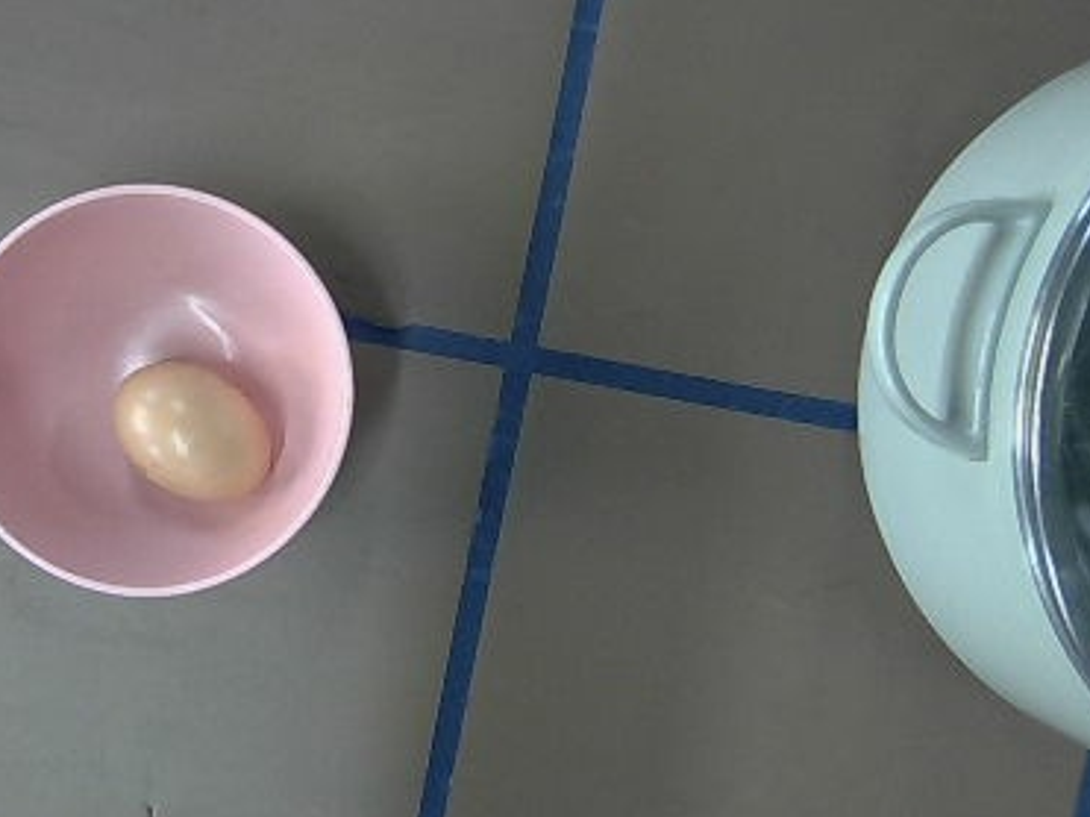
<question>What's the grasp width for the egg? A rough figure will do.</question>
<answer>57 millimeters</answer>
<question>Report the point-to-point distance between the egg at column 192, row 430 and the small round pink plastic bowl at column 127, row 277. A rough figure will do.</question>
<answer>62 millimeters</answer>
